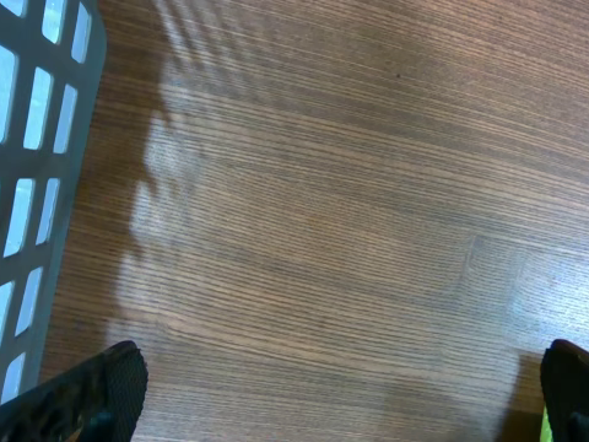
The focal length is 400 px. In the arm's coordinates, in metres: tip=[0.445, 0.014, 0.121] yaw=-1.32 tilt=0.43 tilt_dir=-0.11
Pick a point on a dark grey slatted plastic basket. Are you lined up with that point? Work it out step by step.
Dark grey slatted plastic basket: at (27, 42)
Going straight down, the gripper lands at: (307, 268)
Gap right in the picture ~ -0.101 m
Gap up in the picture ~ 0.092 m
Picture right, in the arm's axes = (cos(yaw), sin(yaw)) = (cos(-1.32), sin(-1.32)) = (0.248, -0.969)
Picture up, in the arm's axes = (-sin(yaw), cos(yaw)) = (0.969, 0.248)
Move = gap right * picture right + gap up * picture up = -0.101 * (0.248, -0.969) + 0.092 * (0.969, 0.248) = (0.064, 0.121) m
New position = tip + move = (0.445, 0.014) + (0.064, 0.121) = (0.509, 0.135) m
Length of the move = sqrt(0.064**2 + 0.121**2) = 0.137 m
Lined up (within 0.02 m)? 0.137 >= 0.02, so no
